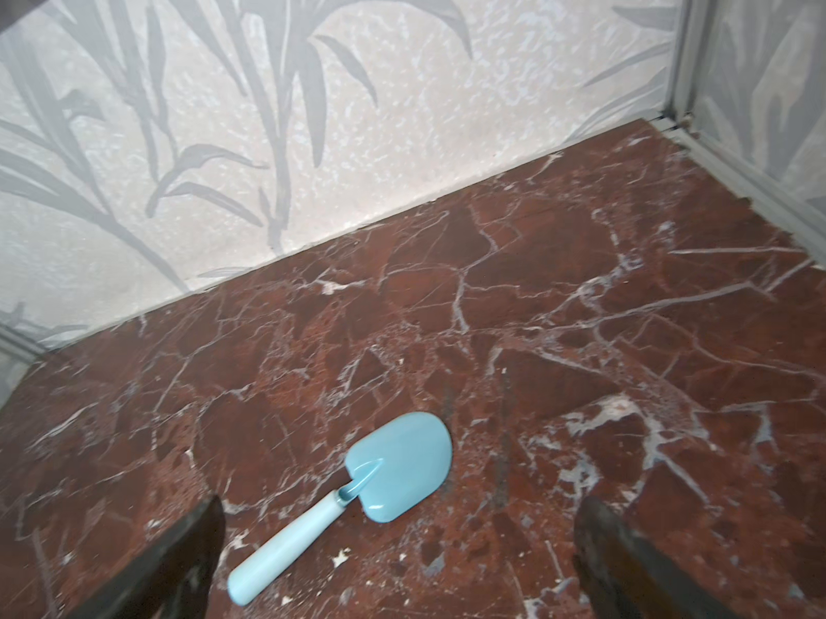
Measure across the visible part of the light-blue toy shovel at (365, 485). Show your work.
Physical size ~ 19.8 cm
Endpoints: (232, 571), (449, 433)
Size in pixels = sqrt((449 - 232)**2 + (571 - 433)**2) = 257 px
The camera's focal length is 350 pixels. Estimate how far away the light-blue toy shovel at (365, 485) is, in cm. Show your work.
Distance = focal length * physical size / size in pixels = 350 * 19.8 / 257 = 27.0 cm
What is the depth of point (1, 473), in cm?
51.2
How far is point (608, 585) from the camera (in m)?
0.080
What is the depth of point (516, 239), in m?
0.395
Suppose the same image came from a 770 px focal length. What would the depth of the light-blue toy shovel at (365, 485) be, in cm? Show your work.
Distance = focal length * physical size / size in pixels = 770 * 19.8 / 257 = 59.3 cm
